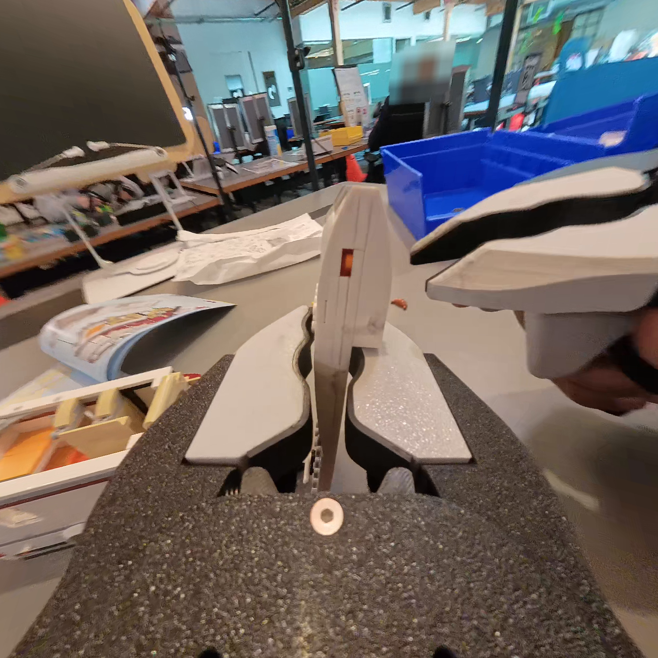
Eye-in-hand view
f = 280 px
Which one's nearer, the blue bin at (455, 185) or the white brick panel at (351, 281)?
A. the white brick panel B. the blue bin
A
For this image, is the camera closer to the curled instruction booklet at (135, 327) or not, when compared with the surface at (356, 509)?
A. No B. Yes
A
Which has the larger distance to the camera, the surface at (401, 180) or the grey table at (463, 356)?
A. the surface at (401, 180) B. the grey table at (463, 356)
A
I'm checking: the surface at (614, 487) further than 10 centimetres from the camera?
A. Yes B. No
A
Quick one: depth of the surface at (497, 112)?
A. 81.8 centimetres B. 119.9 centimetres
B
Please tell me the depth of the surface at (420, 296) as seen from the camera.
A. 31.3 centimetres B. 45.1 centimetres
A
